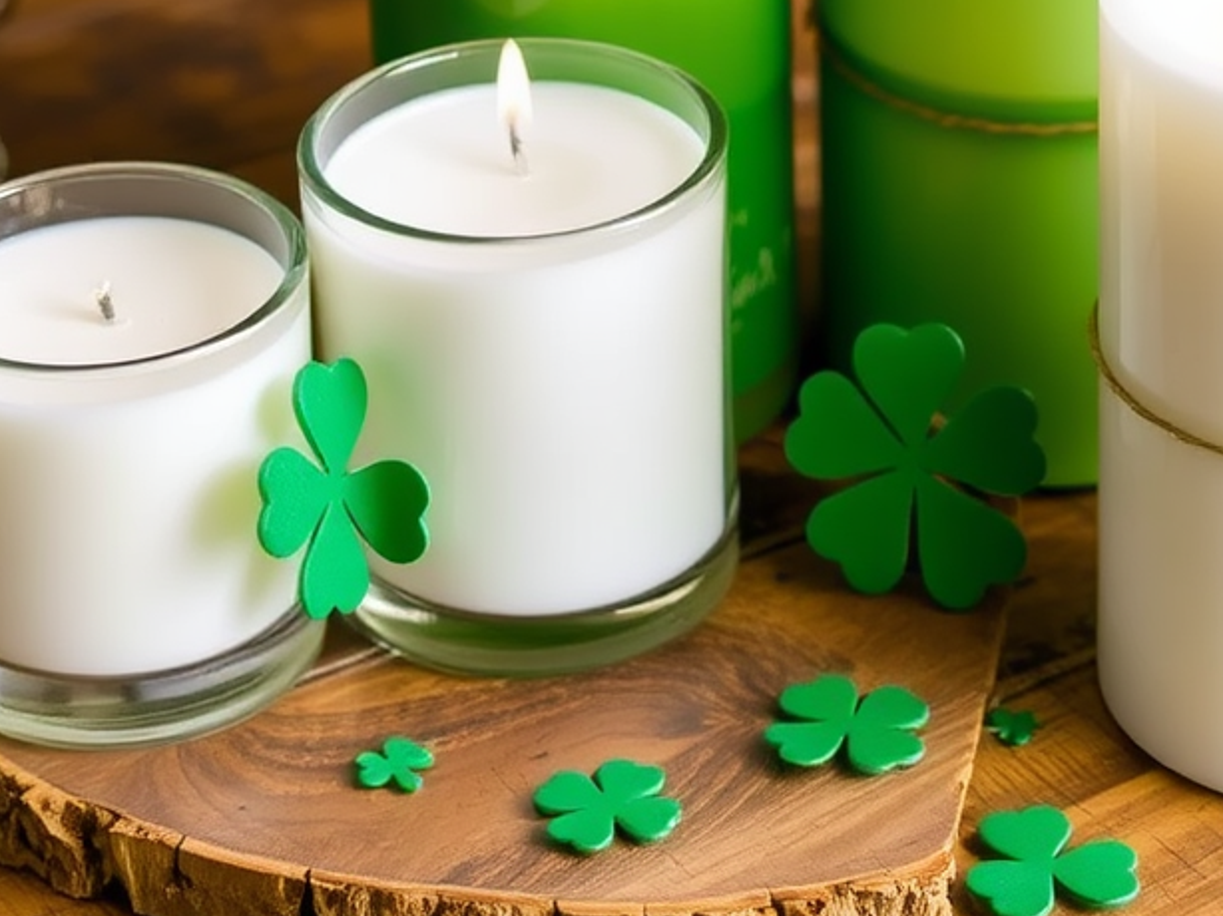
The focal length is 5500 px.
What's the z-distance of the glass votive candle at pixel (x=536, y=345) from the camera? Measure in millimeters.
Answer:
Close to 788mm.
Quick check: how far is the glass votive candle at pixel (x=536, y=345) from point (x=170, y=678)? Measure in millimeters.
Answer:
Close to 75mm.
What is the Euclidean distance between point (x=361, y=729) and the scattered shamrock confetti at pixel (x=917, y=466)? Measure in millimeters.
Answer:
They're about 95mm apart.
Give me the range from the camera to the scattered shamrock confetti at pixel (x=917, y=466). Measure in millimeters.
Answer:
Around 840mm.
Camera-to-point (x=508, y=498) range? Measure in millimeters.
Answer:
Approximately 801mm.
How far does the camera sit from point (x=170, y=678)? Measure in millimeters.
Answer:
I'd say 800mm.
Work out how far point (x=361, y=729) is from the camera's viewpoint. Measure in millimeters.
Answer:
Depth: 806mm.
